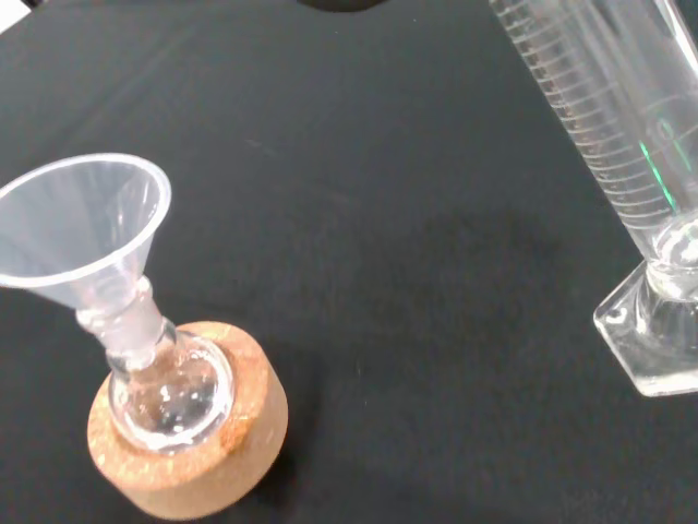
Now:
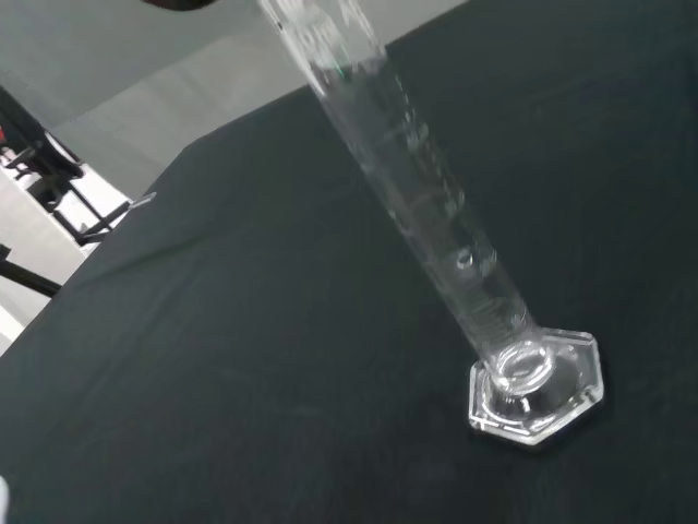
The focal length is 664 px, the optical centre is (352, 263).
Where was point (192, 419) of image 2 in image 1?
[214, 175]
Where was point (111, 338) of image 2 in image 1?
[115, 73]
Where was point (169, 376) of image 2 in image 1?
[187, 128]
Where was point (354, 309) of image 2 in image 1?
[393, 121]
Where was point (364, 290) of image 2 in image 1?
[405, 107]
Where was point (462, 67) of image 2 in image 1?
out of view
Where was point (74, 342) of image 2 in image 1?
[69, 63]
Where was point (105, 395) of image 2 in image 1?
[112, 127]
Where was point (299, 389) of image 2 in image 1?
[330, 177]
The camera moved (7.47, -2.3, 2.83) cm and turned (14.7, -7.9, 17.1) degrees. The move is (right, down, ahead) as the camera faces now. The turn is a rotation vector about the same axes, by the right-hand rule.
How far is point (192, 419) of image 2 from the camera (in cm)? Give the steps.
Match in image 1: (214, 175)
Lens distortion: small
With the camera's turn undone = (214, 175) rotated by (-14.7, 7.9, -17.1) degrees = (312, 375)
Shift in x = 312 - 192 = 120 px
Pixels from centre = 312 - 352 = -40 px
Depth = (focal length * move right - pixels from centre * move ahead) / shift = (664 * 7.47 - (-40) * 2.83) / 120 = (4960.08 - (-113.2)) / 120 = 5073.28 / 120 = 42.3 cm
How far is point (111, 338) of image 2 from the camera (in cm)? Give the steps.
Match in image 1: (115, 73)
Lens distortion: small
With the camera's turn undone = (115, 73) rotated by (-14.7, 7.9, -17.1) degrees = (200, 309)
Shift in x = 200 - 111 = 89 px
Pixels from centre = 200 - 352 = -152 px
Depth = (focal length * move right - pixels from centre * move ahead) / shift = (664 * 7.47 - (-152) * 2.83) / 89 = (4960.08 - (-430.16)) / 89 = 5390.24 / 89 = 60.6 cm
